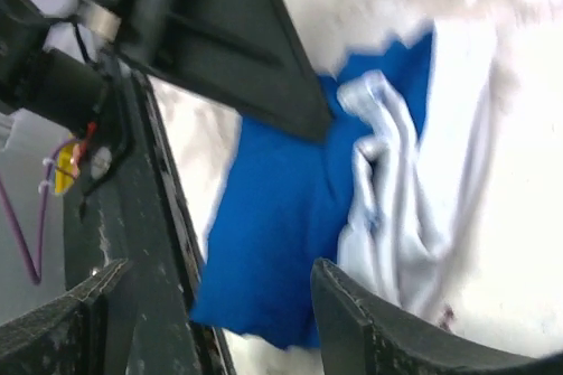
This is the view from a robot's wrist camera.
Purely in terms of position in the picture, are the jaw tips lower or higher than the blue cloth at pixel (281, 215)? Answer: lower
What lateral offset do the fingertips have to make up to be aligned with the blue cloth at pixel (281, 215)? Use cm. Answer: right by 2 centimeters
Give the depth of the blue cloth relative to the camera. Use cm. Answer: approx. 17 centimeters
